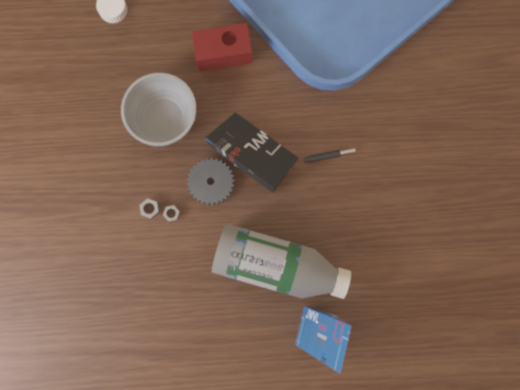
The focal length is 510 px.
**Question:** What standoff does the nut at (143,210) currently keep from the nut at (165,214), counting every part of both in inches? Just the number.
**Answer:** 0.2

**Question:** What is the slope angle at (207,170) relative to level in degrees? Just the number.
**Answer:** 0

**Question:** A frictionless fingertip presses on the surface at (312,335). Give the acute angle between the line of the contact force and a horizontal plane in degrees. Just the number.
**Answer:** 17

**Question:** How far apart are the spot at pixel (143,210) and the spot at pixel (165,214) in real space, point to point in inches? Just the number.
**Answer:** 1.0

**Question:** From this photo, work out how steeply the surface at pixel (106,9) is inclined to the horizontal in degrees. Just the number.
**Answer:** 0

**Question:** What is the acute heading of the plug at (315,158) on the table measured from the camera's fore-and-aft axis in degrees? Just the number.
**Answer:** 77

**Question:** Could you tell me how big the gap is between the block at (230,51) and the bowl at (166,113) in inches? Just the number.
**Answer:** 1.1

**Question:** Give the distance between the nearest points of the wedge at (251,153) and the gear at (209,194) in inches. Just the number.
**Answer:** 0.2

